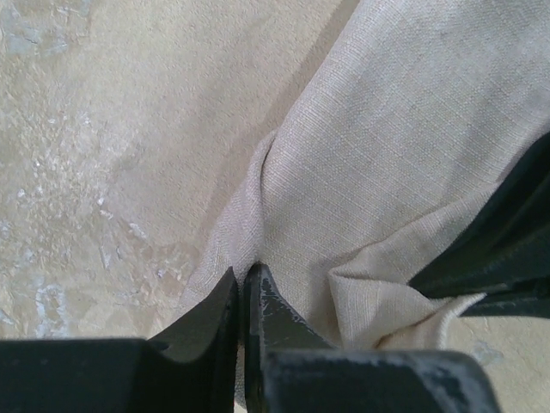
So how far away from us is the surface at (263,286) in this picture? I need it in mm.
Estimated at 120 millimeters.
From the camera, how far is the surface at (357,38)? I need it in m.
0.136 meters, roughly.
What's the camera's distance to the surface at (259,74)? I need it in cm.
I'd say 14.6 centimeters.
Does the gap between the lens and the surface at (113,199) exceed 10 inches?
No.
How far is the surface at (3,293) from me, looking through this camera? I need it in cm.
Its depth is about 15.7 centimeters.
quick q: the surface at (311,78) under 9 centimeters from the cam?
No.
